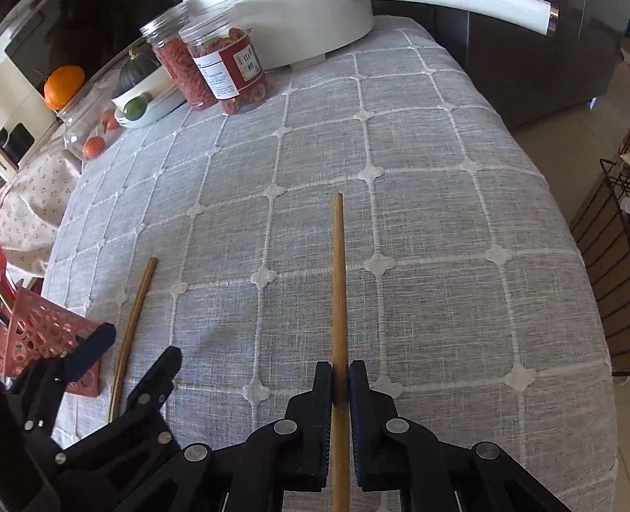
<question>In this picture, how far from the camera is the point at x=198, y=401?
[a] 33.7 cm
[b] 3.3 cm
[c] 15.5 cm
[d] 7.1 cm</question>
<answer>[c] 15.5 cm</answer>
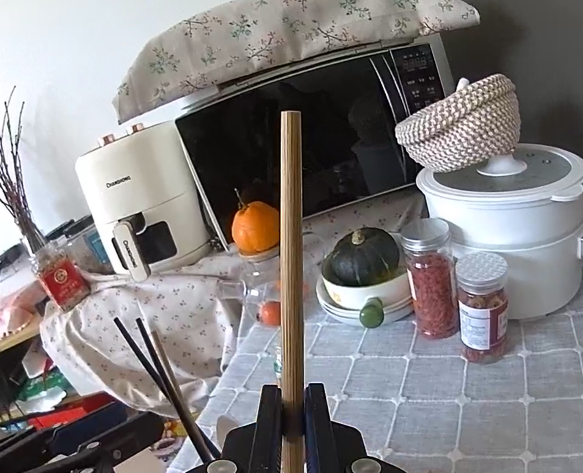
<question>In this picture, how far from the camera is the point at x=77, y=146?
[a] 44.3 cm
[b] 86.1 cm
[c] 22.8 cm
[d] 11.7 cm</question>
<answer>[b] 86.1 cm</answer>
